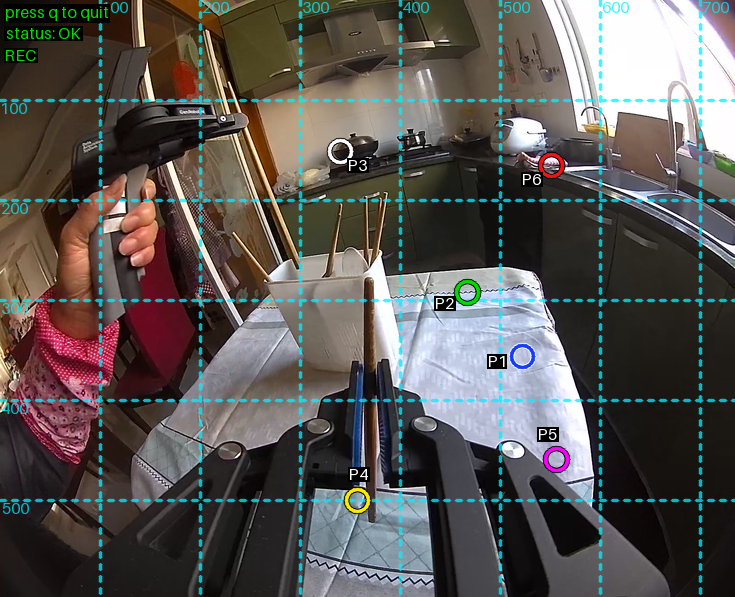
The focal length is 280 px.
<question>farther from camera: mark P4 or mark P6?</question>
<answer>mark P6</answer>
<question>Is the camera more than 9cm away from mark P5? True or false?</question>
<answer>true</answer>
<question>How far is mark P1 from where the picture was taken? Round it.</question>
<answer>33cm</answer>
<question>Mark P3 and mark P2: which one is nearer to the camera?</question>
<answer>mark P2</answer>
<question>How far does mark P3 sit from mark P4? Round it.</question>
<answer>196cm</answer>
